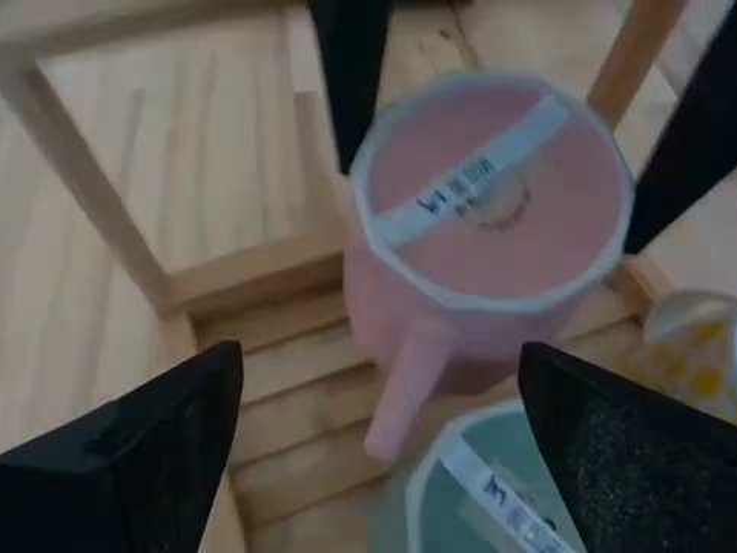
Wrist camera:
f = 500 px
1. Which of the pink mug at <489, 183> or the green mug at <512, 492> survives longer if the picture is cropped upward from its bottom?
the pink mug
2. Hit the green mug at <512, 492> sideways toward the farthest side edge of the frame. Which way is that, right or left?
left
